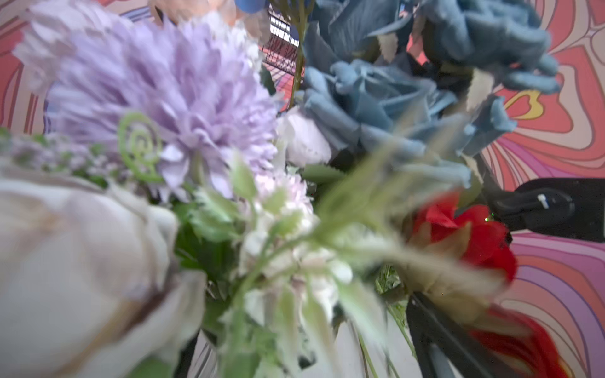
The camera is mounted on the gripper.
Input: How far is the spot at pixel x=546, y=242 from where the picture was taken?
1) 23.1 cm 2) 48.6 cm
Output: 2
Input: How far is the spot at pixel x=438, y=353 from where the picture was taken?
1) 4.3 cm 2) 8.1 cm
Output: 2
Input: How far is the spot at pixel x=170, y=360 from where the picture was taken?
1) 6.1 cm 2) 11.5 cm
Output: 1
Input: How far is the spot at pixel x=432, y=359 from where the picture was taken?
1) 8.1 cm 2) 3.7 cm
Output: 1
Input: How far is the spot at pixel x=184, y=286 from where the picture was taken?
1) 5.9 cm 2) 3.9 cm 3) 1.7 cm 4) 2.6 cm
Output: 1
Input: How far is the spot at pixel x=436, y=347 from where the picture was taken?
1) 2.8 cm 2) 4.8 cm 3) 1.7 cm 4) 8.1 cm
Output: 4
